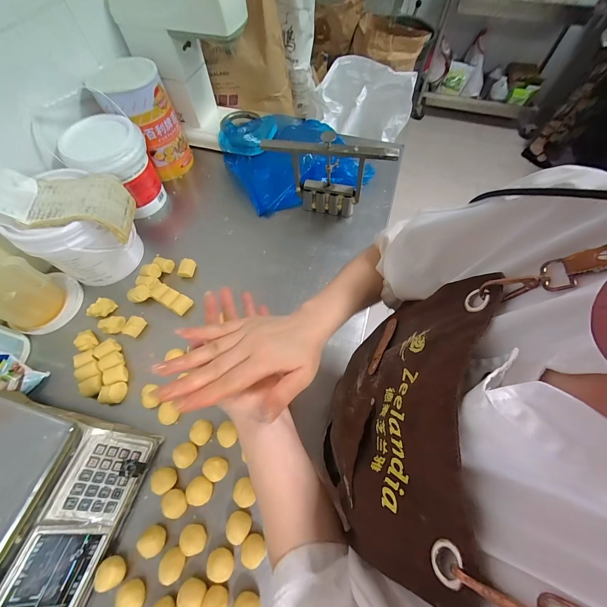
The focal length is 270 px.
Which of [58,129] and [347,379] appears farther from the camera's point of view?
[58,129]

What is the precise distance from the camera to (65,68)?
2.083 ft

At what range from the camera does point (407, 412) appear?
0.728 ft

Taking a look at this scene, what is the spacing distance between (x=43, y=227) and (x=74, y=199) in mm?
80

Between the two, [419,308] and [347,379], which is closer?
[419,308]

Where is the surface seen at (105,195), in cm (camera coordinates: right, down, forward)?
(-42.6, -23.1, 59.0)

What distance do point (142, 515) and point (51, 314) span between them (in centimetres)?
49.0

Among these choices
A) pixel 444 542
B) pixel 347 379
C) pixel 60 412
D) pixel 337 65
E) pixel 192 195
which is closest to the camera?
pixel 444 542

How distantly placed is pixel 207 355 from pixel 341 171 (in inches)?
31.33

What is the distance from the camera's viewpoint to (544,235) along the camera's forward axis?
0.674 feet

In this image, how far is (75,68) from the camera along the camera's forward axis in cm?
65.0

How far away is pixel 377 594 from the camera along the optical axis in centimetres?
20.0

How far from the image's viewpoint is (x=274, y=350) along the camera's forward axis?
273 mm

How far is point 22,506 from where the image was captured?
41.0 cm

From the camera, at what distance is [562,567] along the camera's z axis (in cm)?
12.9

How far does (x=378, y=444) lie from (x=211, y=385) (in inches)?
6.36

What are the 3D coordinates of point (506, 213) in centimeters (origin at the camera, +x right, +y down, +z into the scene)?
(16.7, -7.4, 22.6)

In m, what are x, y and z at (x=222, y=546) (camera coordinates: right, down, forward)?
(-0.140, 0.420, 0.474)

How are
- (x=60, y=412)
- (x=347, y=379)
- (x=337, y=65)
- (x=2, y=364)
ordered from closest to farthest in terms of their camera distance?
1. (x=347, y=379)
2. (x=60, y=412)
3. (x=2, y=364)
4. (x=337, y=65)

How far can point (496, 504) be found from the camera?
15.9 centimetres

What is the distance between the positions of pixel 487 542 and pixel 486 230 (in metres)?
0.22

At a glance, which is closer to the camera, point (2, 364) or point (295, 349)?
point (295, 349)

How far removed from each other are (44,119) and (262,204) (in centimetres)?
52.6
